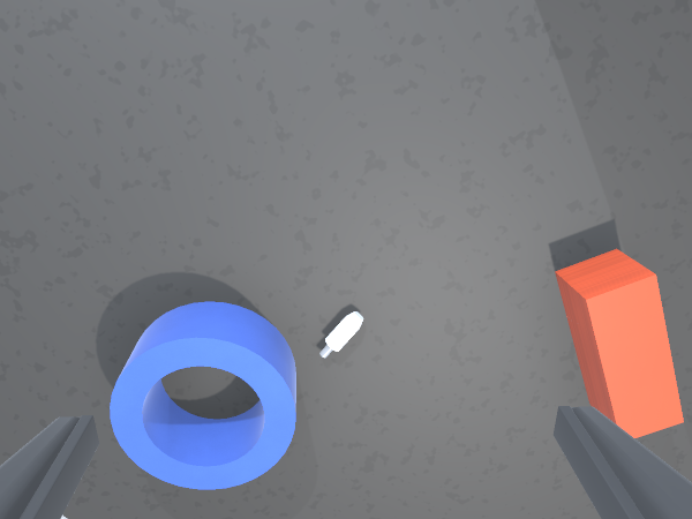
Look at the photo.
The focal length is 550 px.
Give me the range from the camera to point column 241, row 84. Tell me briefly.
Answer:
Point column 241, row 84 appears at a camera distance of 31.4 cm.
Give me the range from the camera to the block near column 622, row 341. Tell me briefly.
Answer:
The block near column 622, row 341 appears at a camera distance of 34.9 cm.
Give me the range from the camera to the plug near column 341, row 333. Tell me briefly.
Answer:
The plug near column 341, row 333 appears at a camera distance of 36.7 cm.
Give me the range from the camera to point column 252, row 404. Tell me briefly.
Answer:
Point column 252, row 404 appears at a camera distance of 39.6 cm.
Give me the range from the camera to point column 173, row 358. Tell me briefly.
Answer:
Point column 173, row 358 appears at a camera distance of 32.2 cm.
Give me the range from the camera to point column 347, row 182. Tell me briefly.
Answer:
Point column 347, row 182 appears at a camera distance of 34.1 cm.
